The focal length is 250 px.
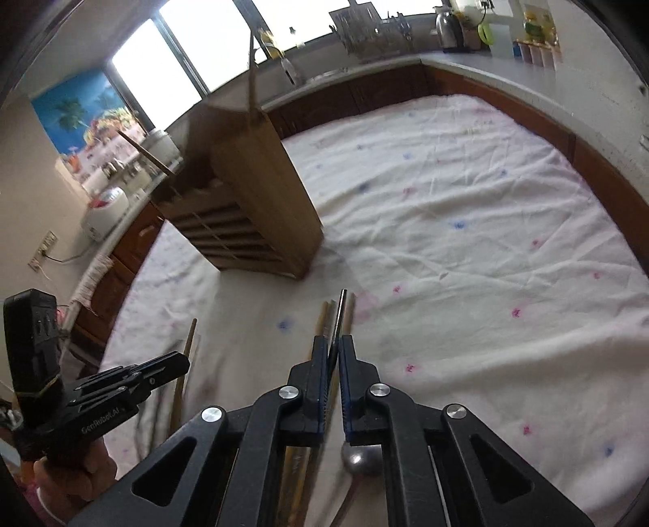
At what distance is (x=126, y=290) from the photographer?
2.800ft

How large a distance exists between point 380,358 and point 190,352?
7.99 inches

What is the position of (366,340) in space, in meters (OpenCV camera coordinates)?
(0.026, 0.045, 0.172)

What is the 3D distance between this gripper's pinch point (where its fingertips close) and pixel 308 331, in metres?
0.07

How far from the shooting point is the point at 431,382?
0.14m

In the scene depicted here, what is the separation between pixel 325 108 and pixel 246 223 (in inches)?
43.77

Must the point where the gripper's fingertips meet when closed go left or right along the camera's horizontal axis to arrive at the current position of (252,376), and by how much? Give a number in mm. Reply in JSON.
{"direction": "left", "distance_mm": 65}

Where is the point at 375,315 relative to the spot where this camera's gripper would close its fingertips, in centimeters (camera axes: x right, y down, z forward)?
(3.3, -0.9, 5.3)

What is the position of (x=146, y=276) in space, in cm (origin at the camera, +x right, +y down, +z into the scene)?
(-38.0, -0.2, 41.8)

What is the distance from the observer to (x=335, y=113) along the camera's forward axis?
1015 millimetres

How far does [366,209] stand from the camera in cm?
25.9

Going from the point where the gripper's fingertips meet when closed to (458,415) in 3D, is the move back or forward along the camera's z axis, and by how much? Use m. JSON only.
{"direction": "back", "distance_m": 0.068}

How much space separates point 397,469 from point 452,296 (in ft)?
0.47

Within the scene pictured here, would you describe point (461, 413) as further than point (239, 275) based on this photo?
No

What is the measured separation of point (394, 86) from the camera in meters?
0.87

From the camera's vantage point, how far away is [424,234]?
0.680ft

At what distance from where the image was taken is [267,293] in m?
0.24

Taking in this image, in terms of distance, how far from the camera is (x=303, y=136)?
0.46m

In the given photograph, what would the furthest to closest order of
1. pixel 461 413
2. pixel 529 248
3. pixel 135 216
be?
1. pixel 135 216
2. pixel 529 248
3. pixel 461 413

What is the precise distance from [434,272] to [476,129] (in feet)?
0.92

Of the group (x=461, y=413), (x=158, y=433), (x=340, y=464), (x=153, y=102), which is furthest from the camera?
(x=153, y=102)

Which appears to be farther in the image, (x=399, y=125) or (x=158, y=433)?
(x=399, y=125)

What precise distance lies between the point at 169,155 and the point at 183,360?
186.1 centimetres

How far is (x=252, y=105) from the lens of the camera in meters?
0.15

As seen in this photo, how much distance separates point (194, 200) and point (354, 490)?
9.79 inches

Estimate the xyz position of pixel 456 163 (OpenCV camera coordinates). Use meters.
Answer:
(0.152, -0.136, 0.250)

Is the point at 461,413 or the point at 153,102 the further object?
the point at 153,102
